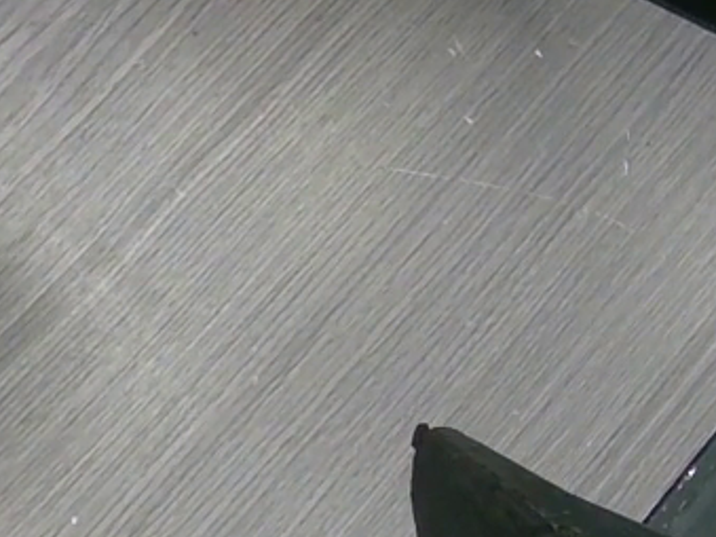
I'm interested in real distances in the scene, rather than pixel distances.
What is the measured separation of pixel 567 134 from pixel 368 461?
0.129 metres

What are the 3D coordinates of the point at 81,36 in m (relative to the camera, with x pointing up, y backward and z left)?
(0.061, -0.235, 0.073)

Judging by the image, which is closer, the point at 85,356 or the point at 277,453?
the point at 85,356

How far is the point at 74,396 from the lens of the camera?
244 mm

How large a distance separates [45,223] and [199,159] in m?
0.048

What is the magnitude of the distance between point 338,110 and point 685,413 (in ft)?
0.634

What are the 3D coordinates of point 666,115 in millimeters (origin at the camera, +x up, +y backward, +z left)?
(53, -354, -106)

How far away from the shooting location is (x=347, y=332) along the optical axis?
29.1 centimetres

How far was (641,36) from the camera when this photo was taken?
1.127 feet

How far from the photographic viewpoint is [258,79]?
0.869 feet

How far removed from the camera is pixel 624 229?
35.0 cm

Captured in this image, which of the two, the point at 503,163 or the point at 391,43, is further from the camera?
the point at 503,163

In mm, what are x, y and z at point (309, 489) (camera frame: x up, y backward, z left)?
(-70, -290, 16)

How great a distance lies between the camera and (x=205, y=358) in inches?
10.44

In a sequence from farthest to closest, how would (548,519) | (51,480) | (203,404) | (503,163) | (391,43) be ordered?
(503,163) > (391,43) > (203,404) > (51,480) > (548,519)

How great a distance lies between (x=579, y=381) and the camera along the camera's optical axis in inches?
13.68

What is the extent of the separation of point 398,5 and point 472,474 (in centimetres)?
19.6

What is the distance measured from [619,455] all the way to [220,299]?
0.179 meters

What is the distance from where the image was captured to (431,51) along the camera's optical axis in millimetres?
297

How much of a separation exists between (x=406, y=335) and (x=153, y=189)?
0.325 feet

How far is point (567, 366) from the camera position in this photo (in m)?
0.343

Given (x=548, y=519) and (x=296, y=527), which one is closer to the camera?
(x=548, y=519)

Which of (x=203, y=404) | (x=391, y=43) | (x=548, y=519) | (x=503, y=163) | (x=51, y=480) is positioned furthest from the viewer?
(x=503, y=163)
